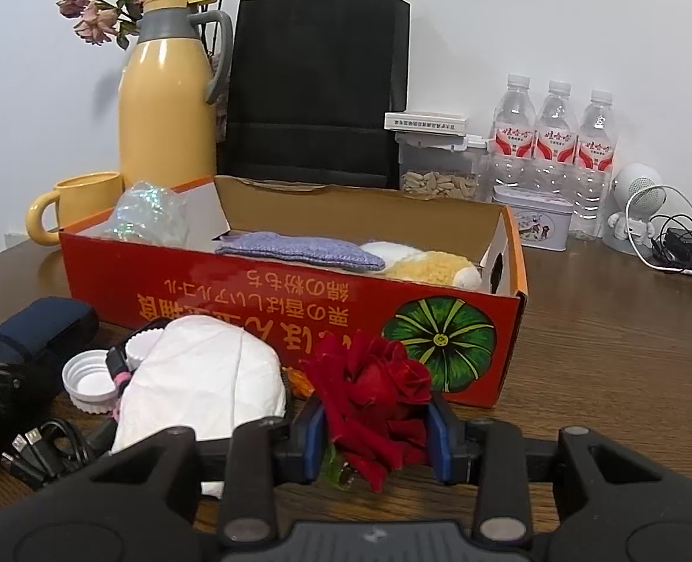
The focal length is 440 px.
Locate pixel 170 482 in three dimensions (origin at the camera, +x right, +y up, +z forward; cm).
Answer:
(-3.2, -3.5, 6.7)

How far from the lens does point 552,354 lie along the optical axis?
11.20 inches

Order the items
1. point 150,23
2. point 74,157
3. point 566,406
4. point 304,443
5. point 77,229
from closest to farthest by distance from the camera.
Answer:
point 304,443 < point 566,406 < point 77,229 < point 150,23 < point 74,157

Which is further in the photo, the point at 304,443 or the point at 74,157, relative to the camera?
the point at 74,157

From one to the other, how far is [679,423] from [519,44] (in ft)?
1.856

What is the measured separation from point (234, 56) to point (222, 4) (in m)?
0.182

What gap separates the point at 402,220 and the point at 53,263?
0.397 metres

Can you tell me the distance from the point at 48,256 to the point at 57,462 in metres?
0.387

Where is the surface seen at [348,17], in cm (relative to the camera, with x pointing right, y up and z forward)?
(-0.3, 35.6, 51.1)

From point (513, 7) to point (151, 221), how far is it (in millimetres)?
589

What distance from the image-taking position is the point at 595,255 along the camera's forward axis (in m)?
0.514

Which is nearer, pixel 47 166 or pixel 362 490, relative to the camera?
pixel 362 490

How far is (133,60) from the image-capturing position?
0.474 m

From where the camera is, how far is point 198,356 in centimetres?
21.1

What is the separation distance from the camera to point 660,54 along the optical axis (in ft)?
1.547

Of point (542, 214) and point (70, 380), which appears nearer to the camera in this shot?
point (70, 380)

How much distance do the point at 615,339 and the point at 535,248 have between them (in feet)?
0.765

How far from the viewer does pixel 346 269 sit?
25.3cm

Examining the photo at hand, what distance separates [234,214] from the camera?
19.30 inches

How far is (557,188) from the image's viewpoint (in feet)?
1.851

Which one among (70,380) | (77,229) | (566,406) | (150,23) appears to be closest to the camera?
(70,380)

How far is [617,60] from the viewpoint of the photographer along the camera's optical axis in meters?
0.502

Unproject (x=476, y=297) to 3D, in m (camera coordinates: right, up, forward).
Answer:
(0.063, -0.008, 0.203)
